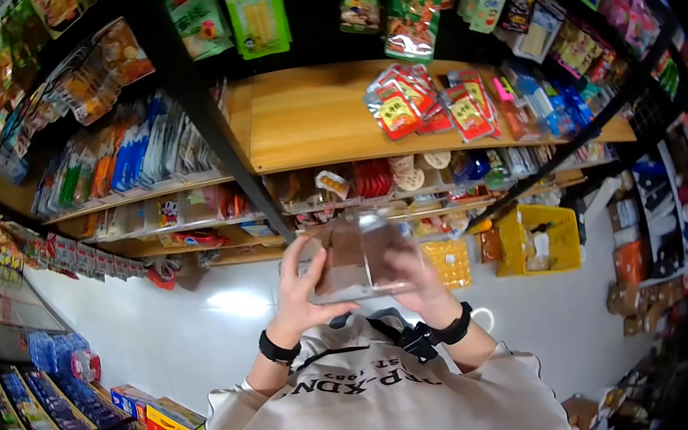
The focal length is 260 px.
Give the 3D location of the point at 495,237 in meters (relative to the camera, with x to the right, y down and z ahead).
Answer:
(0.905, 0.137, 1.350)

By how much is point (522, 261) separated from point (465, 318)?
1106 mm

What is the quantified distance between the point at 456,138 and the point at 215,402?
2.121 ft

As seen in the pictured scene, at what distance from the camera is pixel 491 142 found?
0.50 m

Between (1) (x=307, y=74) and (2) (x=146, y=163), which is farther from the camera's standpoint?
(1) (x=307, y=74)

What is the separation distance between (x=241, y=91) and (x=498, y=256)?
1.53 metres

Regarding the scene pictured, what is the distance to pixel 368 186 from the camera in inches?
22.77

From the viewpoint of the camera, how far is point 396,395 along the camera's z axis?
0.758 feet

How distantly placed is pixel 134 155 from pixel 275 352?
482 millimetres

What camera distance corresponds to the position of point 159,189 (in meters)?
0.45

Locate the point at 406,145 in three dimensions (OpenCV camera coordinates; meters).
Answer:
(0.127, -0.139, 0.497)

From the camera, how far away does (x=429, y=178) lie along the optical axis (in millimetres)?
728

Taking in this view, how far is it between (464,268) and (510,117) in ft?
3.21

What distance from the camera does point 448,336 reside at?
302mm

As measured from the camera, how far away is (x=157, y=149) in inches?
16.20

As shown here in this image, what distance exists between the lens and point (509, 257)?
1250 millimetres

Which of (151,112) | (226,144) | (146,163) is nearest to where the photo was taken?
(226,144)

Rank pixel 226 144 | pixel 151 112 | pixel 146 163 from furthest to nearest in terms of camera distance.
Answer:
pixel 151 112 > pixel 146 163 > pixel 226 144

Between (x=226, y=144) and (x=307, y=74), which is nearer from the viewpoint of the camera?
(x=226, y=144)

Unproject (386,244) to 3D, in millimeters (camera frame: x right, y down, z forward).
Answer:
(43, 30, 258)

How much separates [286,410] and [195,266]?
1.18 meters

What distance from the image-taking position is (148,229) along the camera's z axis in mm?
624
